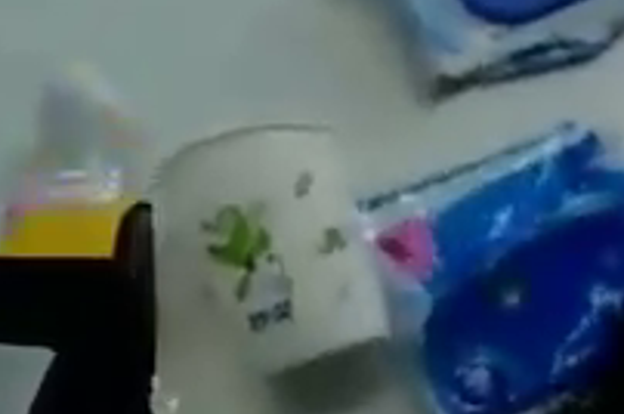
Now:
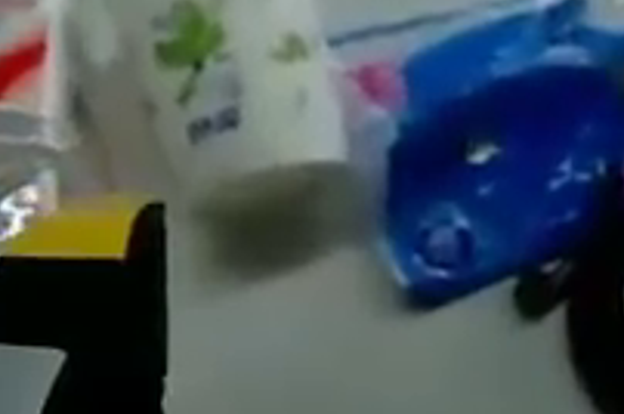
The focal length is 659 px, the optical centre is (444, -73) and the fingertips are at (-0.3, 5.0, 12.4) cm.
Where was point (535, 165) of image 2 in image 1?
[558, 308]
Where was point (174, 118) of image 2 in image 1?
[232, 308]
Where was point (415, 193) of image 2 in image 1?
[450, 343]
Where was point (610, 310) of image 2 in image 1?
out of view
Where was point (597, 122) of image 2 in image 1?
[616, 259]
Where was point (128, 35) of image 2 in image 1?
[181, 233]
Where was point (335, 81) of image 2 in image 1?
[372, 256]
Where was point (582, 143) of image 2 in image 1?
[601, 281]
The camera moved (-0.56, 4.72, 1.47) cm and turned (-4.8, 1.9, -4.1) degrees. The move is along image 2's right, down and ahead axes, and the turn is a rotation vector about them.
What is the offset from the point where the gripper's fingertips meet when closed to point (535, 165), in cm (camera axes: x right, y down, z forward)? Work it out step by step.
Match in image 1: (558, 308)
Lens distortion: too large to triangulate
Depth ≈ 22.6 cm
Right of the camera ≈ 3.3 cm
Down from the camera ≈ 8.6 cm
From the fingertips = (right, down, depth) - fingertips = (3.3, 8.6, 22.6) - (-0.3, 5.0, 12.4) = (3.6, 3.6, 10.2) cm
Is that point where the fingertips would close? no
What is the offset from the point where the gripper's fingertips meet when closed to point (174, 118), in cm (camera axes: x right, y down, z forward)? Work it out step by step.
Match in image 1: (232, 308)
Lens distortion: too large to triangulate
Depth ≈ 16.6 cm
Right of the camera ≈ -7.5 cm
Down from the camera ≈ 5.3 cm
From the fingertips = (right, down, depth) - fingertips = (-7.5, 5.3, 16.6) - (-0.3, 5.0, 12.4) = (-7.2, 0.3, 4.2) cm
Is that point where the fingertips would close? no
